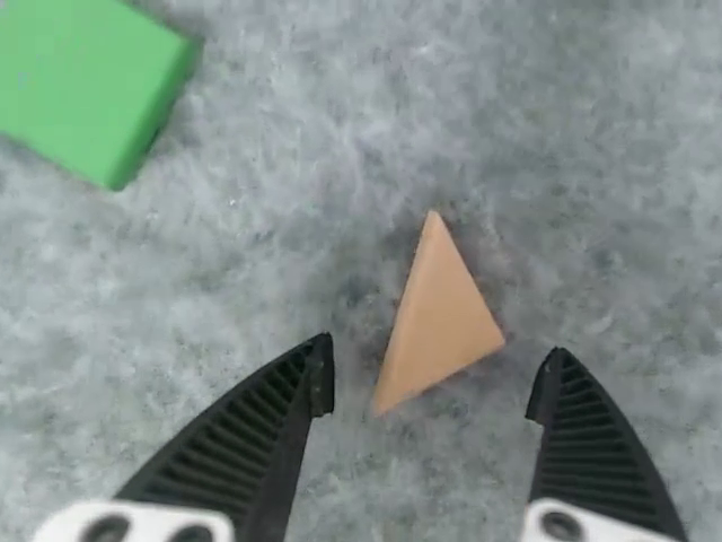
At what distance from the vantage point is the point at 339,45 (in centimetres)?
11.2

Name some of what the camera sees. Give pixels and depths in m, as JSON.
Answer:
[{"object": "tan triangle", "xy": [439, 317], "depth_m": 0.114}]

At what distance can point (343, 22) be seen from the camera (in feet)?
0.367

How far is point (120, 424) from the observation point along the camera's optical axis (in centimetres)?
12.4

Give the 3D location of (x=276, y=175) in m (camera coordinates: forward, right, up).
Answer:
(0.116, -0.022, 0.022)

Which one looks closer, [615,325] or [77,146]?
[77,146]

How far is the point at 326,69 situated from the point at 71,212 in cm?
6.6

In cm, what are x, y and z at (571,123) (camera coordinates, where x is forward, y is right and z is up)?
(11.7, 4.6, 3.4)

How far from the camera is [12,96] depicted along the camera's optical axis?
4.05 inches

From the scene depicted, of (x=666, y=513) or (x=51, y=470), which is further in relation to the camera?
(x=51, y=470)

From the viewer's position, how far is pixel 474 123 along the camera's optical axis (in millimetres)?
116

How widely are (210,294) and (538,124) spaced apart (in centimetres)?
8.5

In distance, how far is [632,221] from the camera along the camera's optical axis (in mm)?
121

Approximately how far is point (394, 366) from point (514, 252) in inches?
1.55

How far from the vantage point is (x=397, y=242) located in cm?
11.9

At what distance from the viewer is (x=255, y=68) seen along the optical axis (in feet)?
0.369

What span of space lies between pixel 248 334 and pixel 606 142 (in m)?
0.095
